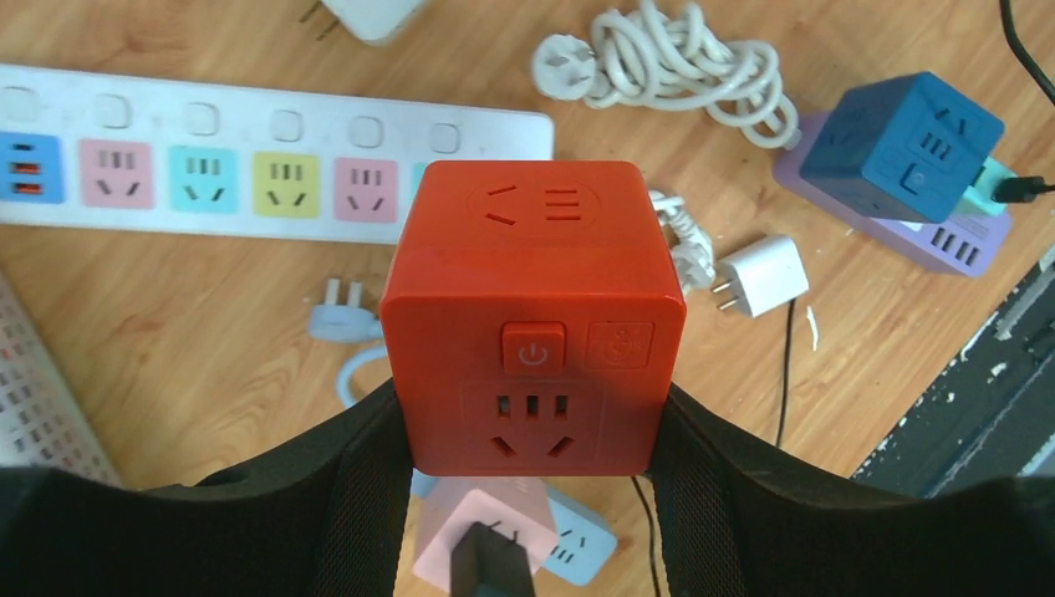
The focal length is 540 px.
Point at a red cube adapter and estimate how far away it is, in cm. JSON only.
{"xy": [533, 304], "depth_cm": 9.8}
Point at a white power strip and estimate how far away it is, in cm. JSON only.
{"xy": [137, 154], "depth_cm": 27.5}
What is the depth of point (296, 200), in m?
0.291
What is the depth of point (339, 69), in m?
0.309
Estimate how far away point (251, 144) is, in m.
0.282
